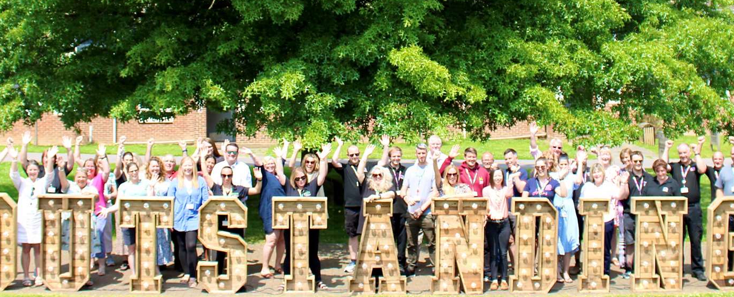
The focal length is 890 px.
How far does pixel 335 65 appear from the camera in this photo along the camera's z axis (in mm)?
11610

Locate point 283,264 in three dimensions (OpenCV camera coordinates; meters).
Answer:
(-0.99, 1.37, 10.49)

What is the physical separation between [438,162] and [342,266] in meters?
1.91

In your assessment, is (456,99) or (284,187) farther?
(456,99)

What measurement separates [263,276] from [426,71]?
320 cm

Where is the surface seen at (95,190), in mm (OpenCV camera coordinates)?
(-3336, 516, 10997)

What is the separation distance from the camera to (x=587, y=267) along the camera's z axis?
31.9 feet

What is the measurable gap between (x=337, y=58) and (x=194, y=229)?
9.67ft

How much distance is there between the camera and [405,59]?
11.0 meters

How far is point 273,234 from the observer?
1039cm

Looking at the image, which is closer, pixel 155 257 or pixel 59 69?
pixel 155 257

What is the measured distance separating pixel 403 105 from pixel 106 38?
456 cm

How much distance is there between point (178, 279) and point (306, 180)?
1933mm

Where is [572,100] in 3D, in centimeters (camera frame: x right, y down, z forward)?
(300, -70, 1286)

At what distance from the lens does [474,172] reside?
10.7 metres

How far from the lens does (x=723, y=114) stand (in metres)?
13.8

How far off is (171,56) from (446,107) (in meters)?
3.72

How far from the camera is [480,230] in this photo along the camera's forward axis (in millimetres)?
9773

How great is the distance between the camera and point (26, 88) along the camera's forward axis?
41.4ft

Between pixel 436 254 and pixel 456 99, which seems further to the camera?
pixel 456 99

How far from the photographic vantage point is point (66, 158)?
38.2 ft
